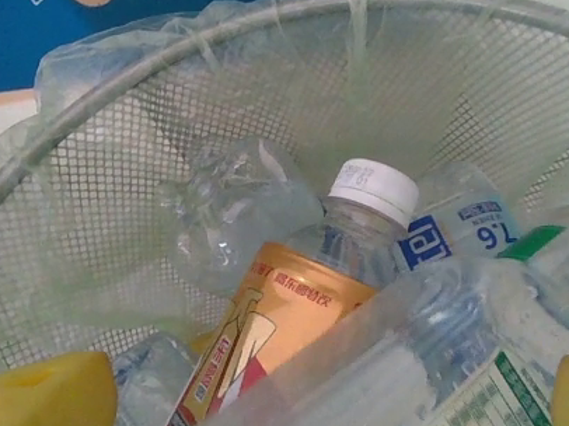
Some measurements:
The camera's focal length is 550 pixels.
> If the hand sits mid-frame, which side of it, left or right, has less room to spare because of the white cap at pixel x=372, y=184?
right
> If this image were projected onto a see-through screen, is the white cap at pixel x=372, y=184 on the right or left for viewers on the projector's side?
right
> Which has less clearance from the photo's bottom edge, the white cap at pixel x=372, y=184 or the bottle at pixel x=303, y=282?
the bottle
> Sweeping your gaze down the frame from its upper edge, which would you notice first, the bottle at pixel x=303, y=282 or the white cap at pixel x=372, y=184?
the white cap
